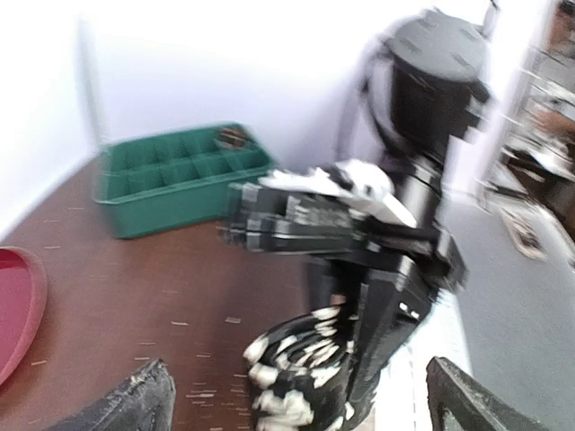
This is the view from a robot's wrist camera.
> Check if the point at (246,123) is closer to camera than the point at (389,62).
no
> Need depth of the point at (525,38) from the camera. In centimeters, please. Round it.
42 cm
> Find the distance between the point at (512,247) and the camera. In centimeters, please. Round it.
52 cm
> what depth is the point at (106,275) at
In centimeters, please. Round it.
39 cm
